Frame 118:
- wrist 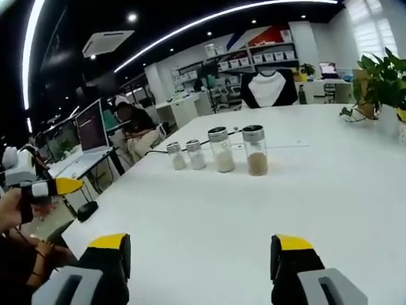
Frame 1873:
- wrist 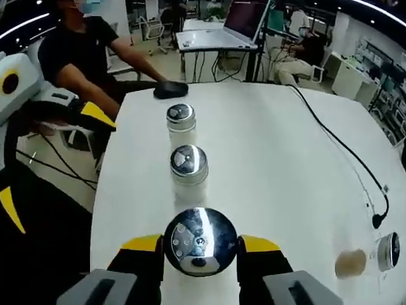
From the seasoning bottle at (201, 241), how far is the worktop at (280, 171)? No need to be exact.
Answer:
9 in
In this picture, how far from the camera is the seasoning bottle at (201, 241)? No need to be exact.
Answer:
4 in
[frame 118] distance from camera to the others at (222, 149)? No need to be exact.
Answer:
17 in
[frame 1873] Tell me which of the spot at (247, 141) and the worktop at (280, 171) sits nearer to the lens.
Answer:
the worktop at (280, 171)
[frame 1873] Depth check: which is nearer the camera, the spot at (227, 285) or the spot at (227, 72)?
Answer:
the spot at (227, 285)
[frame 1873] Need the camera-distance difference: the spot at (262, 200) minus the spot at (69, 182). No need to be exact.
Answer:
-32 in
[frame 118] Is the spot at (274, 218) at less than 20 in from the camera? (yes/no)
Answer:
yes
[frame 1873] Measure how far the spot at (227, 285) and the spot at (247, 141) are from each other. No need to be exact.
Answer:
11 in
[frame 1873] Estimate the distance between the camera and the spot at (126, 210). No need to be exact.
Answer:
9 in
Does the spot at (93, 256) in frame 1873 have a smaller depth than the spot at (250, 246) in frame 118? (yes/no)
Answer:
yes
